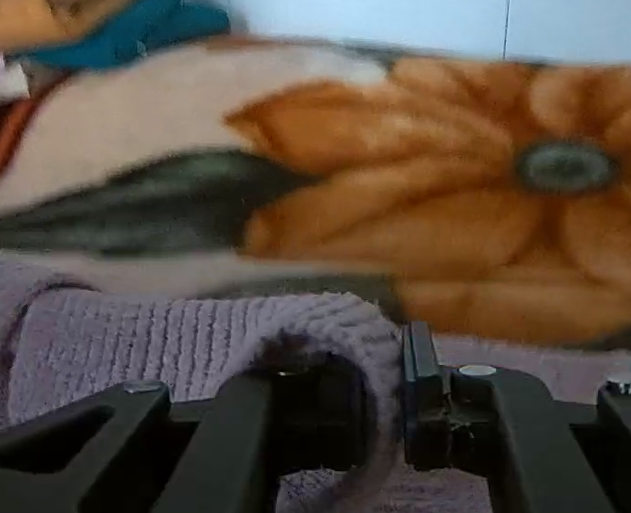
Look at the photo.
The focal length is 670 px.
**Which of the spot at pixel <578, 314> and the spot at pixel <141, 163> is the camera farther from?**
spot at pixel <141, 163>

**Determine the distance from the spot at pixel <222, 227> to the spot at pixel <164, 171>. Report lengths in cm. No need to be exact. Number only.**
9

**Tell me how far into the scene the spot at pixel <500, 52> sits, measured from the camera. Report lengths in cm. No need to be exact. Number only.**
75

**What's the distance to the spot at pixel <222, 227> from the camera position, in cm? No need to be exact. Number only.**
43

**So which is further, the spot at pixel <374, 118> or the spot at pixel <621, 168>?**
spot at pixel <374, 118>

